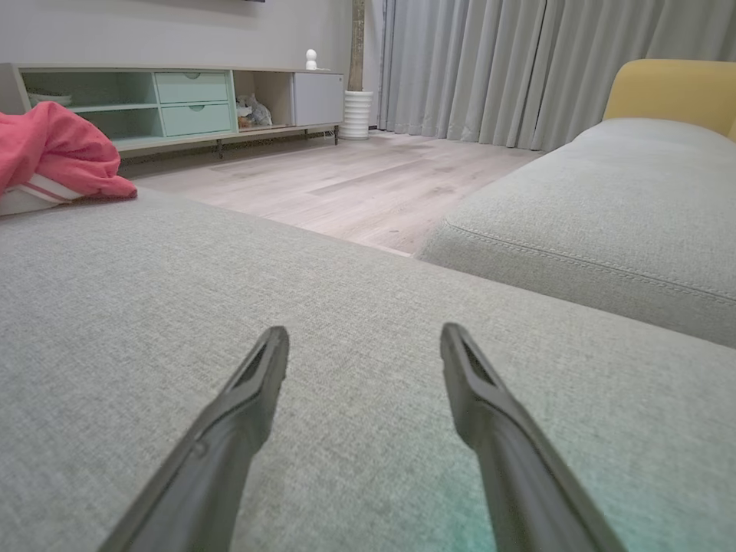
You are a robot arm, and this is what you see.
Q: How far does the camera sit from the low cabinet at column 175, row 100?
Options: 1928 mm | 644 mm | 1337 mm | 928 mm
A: 1928 mm
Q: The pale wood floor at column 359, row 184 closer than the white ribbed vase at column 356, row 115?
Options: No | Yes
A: Yes
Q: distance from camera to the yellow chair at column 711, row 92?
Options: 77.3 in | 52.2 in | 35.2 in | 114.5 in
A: 77.3 in
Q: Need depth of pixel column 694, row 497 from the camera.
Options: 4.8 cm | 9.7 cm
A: 9.7 cm
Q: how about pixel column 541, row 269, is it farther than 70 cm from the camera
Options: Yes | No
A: No
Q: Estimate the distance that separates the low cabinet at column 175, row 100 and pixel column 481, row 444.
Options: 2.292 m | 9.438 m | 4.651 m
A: 2.292 m
